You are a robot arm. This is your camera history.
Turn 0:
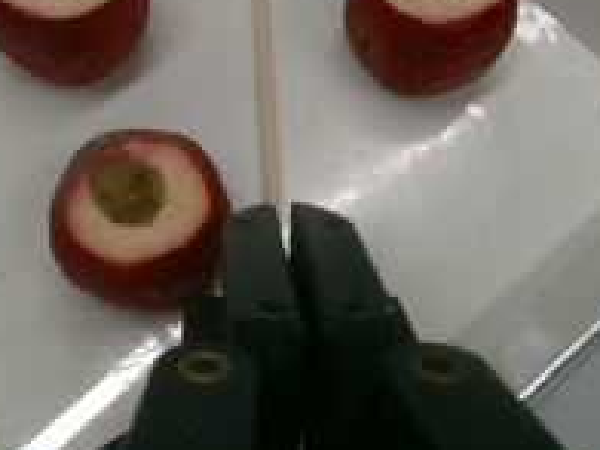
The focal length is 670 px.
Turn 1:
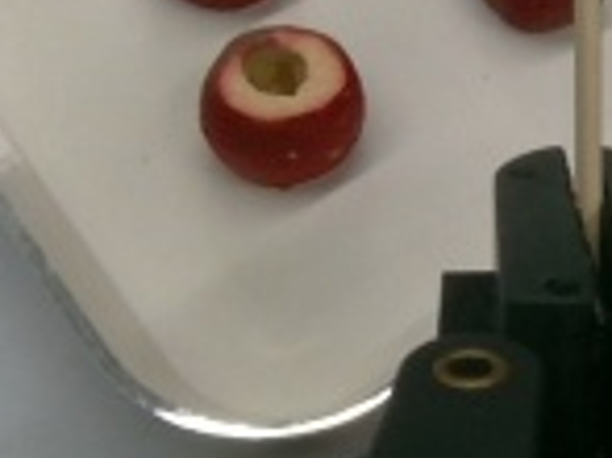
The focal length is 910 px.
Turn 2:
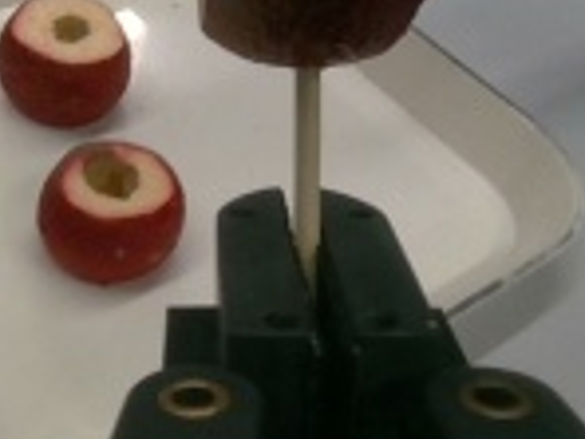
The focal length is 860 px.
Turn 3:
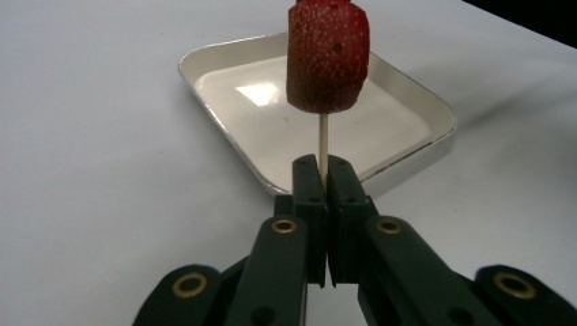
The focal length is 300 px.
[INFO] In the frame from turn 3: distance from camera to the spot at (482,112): 242mm
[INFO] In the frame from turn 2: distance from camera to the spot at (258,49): 85mm
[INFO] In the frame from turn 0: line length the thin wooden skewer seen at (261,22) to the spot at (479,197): 55mm
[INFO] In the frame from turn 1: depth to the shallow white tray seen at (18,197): 164mm
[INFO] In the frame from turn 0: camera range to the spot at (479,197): 127mm
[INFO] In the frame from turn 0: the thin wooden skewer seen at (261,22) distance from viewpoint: 136mm
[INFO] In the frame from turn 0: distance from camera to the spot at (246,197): 121mm
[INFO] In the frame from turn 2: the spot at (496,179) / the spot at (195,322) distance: 145mm
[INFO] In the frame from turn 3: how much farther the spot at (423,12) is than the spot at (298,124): 201mm
